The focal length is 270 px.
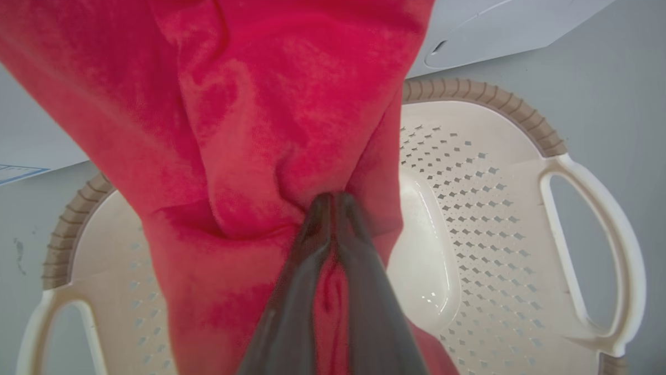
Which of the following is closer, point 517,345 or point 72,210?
point 72,210

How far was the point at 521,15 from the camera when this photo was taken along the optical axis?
0.611 ft

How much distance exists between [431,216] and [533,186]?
5.03 inches

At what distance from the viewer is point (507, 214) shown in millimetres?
202

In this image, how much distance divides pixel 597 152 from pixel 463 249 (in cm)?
22.1

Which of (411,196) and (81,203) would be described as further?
(411,196)

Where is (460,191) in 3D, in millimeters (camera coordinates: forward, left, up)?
(243, -114, -4)

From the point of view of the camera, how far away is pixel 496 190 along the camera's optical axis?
20.3cm

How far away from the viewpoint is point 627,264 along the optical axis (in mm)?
129

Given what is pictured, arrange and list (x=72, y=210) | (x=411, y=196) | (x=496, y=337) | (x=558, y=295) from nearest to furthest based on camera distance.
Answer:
(x=72, y=210), (x=558, y=295), (x=496, y=337), (x=411, y=196)

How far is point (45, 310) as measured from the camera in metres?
0.132

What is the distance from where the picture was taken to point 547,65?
0.320 meters

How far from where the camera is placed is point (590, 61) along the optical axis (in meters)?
0.320

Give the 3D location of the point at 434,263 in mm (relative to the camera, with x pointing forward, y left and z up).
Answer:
(295, -110, -82)

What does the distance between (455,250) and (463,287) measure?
0.129ft

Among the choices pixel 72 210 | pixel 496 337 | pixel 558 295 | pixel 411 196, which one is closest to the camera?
pixel 72 210

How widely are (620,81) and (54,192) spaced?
0.675 meters

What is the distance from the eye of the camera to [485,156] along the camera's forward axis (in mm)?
194

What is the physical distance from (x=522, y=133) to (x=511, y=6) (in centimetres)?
8.9

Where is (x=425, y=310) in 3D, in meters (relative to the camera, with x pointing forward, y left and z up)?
(0.293, -0.099, -0.133)

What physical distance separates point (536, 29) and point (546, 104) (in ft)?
0.452

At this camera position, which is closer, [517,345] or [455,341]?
[517,345]

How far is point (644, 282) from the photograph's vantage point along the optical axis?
127 mm
